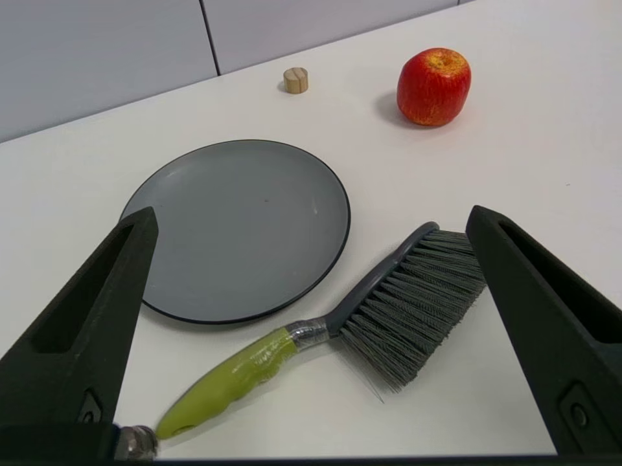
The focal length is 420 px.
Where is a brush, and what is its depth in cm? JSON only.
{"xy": [393, 319], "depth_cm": 30.5}
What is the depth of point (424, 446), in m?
0.277
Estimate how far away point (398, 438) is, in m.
0.282
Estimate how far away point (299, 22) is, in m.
0.601
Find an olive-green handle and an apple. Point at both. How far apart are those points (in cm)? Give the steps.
Olive-green handle: at (249, 367), depth ≈ 30.1 cm
Apple: at (433, 83), depth ≈ 44.0 cm
Difference in the image plane ≈ 31.6 cm
Depth difference = 44.0 - 30.1 = 13.9 cm
Straight-line distance = √(difference in the image plane² + depth difference²) = √(31.6² + 13.9²) = 34.5 cm
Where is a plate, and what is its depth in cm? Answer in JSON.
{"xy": [246, 198], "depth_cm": 43.0}
